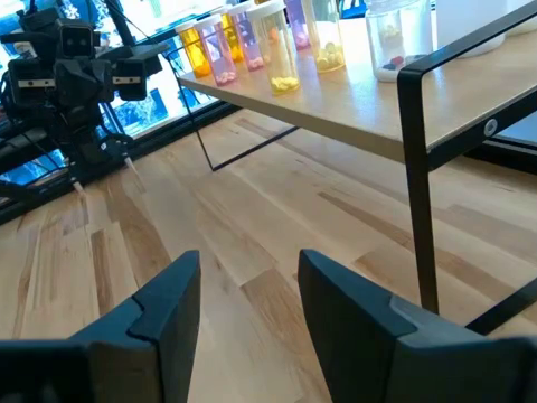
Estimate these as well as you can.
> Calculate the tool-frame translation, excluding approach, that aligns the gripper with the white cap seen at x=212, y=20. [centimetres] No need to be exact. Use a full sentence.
To center the white cap seen at x=212, y=20 on the tool axis, the gripper moves 2 centimeters to the left and 10 centimeters up.
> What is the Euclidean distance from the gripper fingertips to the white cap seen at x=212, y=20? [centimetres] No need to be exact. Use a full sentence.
The gap between the jaw tips and the white cap seen at x=212, y=20 is about 35 centimeters.
